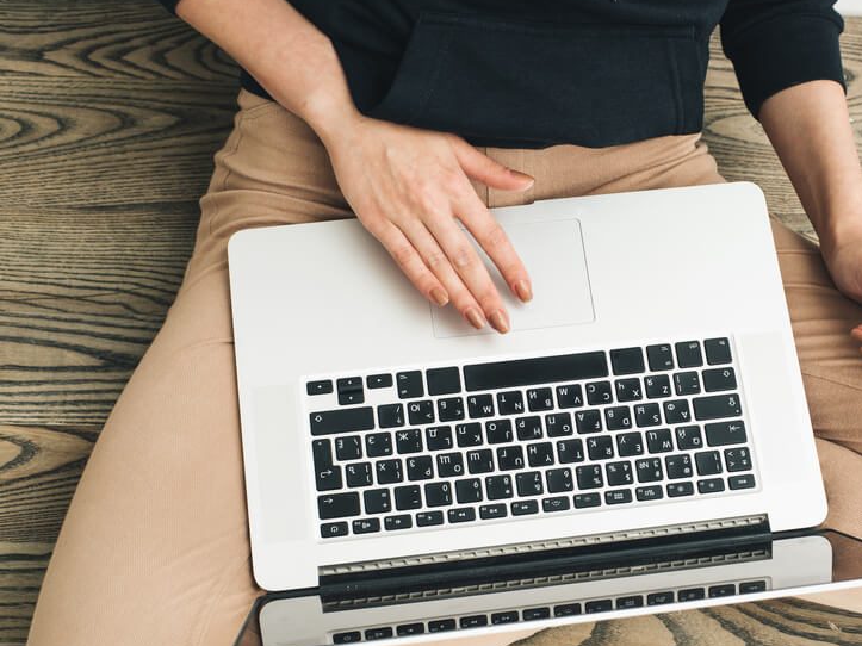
The distance separating the laptop keyboard at pixel [527, 438] and the trackpad at pixel [545, 277] is roughly 11 centimetres.
At full length, the laptop keyboard at pixel [527, 438] measures close to 27 centimetres.
The width of the laptop at pixel [529, 430] is 36 centimetres.
The distance of the laptop at pixel [529, 430] from the black key at pixel [535, 371] is about 4 centimetres.
Tip to tip, the black key at pixel [535, 371] measures about 9 centimetres.
The object referred to as the trackpad at pixel [545, 277] is roughly 11 centimetres long.
